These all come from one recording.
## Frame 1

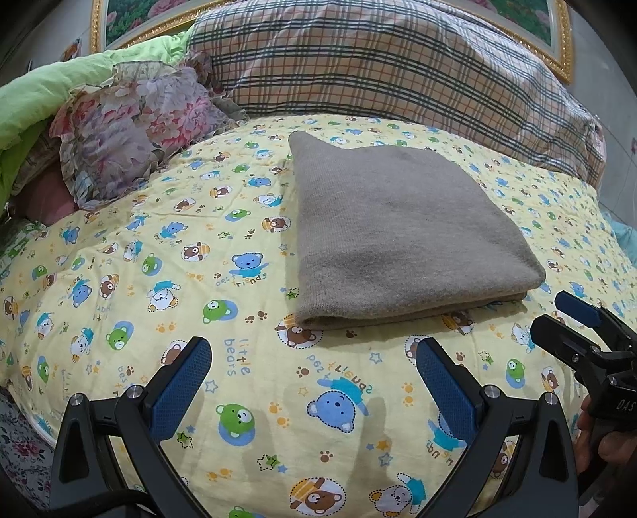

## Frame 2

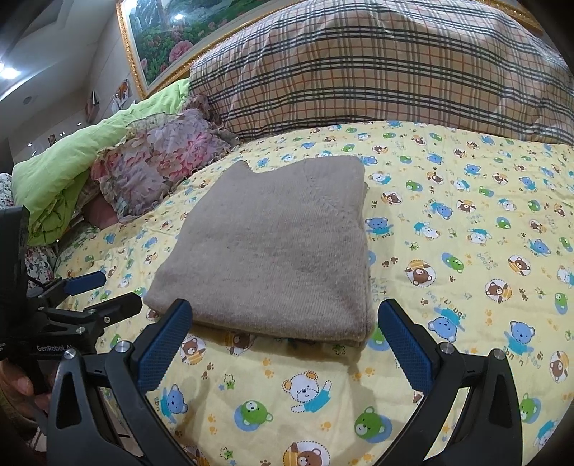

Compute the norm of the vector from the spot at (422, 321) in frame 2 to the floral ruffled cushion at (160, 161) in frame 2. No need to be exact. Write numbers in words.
Sixty-four centimetres.
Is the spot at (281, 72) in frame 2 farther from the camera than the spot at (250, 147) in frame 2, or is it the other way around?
The spot at (250, 147) in frame 2.
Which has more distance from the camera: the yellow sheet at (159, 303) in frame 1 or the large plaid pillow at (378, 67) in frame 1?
The large plaid pillow.
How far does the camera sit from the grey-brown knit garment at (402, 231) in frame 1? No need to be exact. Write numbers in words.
Seventeen centimetres.
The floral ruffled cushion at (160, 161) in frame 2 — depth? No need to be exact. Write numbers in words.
Fifty-one centimetres.
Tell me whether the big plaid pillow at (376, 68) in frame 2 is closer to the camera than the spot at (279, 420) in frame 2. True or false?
False.
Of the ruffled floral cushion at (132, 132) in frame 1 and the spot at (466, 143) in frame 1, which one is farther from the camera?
The spot at (466, 143) in frame 1.
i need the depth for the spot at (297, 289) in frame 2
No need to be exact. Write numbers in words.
Sixteen centimetres.
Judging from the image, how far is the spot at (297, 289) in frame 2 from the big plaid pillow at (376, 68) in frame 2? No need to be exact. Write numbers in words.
Forty-nine centimetres.
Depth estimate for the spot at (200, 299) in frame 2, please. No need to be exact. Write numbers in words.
Seventeen centimetres.
